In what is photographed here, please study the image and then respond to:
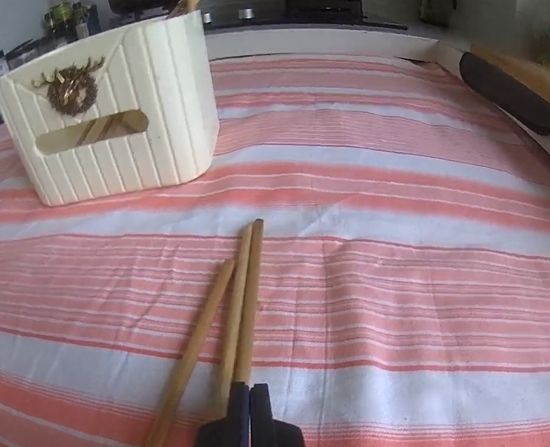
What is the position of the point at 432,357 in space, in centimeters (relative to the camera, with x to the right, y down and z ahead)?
(7.3, 5.7, 14.1)

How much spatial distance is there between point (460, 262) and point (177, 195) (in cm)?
19.5

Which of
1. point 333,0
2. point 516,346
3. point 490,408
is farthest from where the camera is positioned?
point 333,0

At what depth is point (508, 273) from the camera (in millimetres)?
179

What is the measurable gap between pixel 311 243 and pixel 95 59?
0.183 m

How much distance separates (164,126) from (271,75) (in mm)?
316

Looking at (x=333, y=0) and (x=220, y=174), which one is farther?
(x=333, y=0)

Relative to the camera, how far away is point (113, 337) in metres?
0.157

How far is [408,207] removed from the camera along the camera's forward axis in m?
0.225

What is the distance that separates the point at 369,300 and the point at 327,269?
0.030 meters

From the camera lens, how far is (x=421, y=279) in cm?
17.8

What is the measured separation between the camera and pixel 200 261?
19.7 centimetres

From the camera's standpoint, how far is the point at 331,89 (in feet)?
1.390

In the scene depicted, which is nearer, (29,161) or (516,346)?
(516,346)

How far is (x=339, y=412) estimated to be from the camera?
12.4 cm

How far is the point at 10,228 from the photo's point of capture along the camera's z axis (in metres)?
0.248

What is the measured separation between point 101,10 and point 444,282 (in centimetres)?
133.0

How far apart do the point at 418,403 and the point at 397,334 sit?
0.116ft

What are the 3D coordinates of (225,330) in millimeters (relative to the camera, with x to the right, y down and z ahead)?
(-23, 49, 159)

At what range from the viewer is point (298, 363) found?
144 millimetres

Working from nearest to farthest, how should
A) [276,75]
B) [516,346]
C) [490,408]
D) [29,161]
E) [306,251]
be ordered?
1. [490,408]
2. [516,346]
3. [306,251]
4. [29,161]
5. [276,75]

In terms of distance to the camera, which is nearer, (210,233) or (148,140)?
(210,233)

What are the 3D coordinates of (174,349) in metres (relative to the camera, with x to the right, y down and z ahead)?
(-0.047, 0.057, 0.151)
